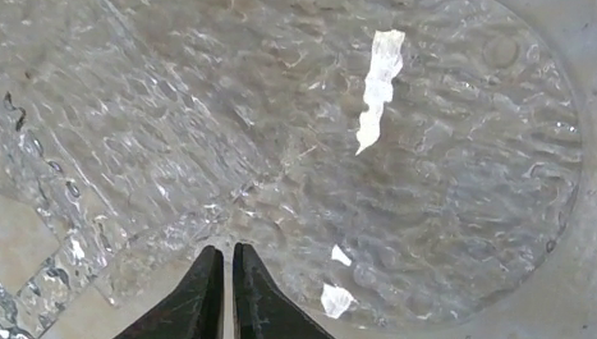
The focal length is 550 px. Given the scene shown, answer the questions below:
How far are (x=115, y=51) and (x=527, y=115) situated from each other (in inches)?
5.76

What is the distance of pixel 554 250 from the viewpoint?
17.8cm

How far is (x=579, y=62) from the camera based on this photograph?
168mm

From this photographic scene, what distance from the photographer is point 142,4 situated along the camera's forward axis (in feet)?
0.666

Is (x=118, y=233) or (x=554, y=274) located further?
(x=118, y=233)

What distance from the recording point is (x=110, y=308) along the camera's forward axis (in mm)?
231

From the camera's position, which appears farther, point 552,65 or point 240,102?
point 240,102

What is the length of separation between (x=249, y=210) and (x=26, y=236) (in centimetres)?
11.1

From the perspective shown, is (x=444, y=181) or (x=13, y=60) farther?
(x=13, y=60)

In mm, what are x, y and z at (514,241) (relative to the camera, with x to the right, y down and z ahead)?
(67, 23, 180)

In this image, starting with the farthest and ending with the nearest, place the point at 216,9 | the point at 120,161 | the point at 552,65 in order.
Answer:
the point at 120,161
the point at 216,9
the point at 552,65

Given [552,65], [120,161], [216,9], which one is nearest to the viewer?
[552,65]

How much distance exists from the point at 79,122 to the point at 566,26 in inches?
6.88

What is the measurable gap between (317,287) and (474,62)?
93 millimetres

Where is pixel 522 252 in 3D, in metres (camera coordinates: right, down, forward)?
(0.070, 0.026, 0.180)

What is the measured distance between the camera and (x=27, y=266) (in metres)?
0.241

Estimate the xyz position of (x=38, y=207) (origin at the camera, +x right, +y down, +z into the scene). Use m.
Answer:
(-0.114, 0.017, 0.232)

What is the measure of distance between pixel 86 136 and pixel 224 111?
0.062 metres

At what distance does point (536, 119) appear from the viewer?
0.173 metres

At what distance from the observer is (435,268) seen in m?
0.189

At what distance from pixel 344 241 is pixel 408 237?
0.022 meters

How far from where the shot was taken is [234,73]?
19.7 centimetres

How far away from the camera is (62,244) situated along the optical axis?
232mm
